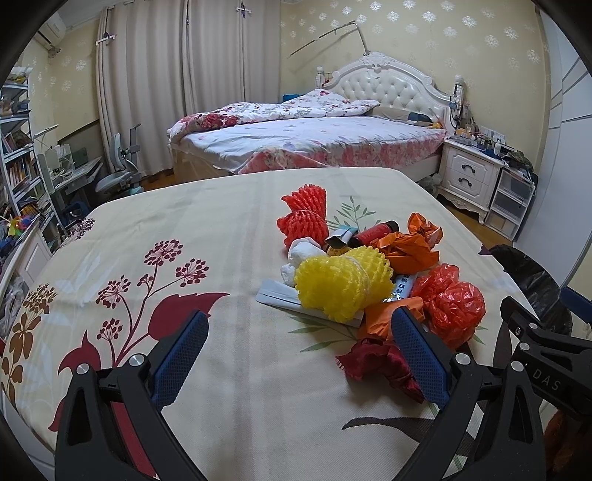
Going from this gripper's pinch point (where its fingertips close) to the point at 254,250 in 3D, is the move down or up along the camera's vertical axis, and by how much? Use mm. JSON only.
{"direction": "up", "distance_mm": 33}

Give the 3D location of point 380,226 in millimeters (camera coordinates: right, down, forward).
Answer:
(92, -25, 248)

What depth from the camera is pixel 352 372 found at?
0.391 feet

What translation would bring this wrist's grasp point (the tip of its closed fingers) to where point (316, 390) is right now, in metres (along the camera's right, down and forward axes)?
(0.012, 0.062, 0.003)

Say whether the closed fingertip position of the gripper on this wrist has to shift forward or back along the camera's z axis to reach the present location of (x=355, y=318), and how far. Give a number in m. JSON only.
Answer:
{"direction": "forward", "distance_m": 0.035}

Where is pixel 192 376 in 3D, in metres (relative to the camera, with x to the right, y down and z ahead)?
(-0.080, 0.096, 0.137)

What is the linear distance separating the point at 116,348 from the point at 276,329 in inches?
6.19

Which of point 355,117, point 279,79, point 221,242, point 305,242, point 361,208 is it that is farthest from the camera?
point 279,79

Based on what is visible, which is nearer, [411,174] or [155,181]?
[411,174]

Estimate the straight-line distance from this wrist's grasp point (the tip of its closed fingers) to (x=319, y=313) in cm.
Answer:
5.5

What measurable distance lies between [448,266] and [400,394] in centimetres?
11.4

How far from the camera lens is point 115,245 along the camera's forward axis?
0.270 m

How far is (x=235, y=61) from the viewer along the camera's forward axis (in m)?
2.075

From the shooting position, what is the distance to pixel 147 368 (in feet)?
0.190

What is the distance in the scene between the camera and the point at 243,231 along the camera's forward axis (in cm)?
28.3

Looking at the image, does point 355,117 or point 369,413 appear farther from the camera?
point 355,117

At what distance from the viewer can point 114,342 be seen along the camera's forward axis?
148 mm

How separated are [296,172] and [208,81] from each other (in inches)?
106.34

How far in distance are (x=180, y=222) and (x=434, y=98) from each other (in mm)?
2324

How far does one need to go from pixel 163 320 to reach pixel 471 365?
0.222m

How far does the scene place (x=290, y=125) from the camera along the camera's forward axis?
1.065 m

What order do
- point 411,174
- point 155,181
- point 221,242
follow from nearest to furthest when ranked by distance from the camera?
point 221,242, point 411,174, point 155,181

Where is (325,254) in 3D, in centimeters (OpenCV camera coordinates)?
(2.4, 0.5, 20.9)

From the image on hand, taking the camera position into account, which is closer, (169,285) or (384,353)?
(384,353)

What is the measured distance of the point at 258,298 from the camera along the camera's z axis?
19.8cm

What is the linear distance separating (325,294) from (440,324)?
0.297 feet

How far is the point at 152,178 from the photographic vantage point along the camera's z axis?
228.5cm
